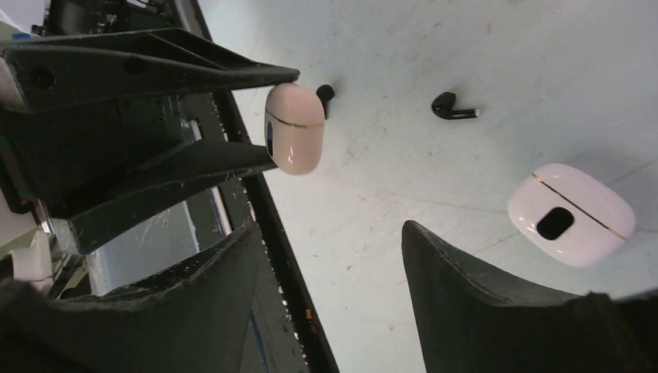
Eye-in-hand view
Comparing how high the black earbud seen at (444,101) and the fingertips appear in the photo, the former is higher.
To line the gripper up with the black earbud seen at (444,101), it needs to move 0.077 meters to the right.
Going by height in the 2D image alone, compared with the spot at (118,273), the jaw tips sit higher.
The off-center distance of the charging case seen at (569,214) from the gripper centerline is 0.124 meters to the right.
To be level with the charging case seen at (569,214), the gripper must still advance 0.017 meters.
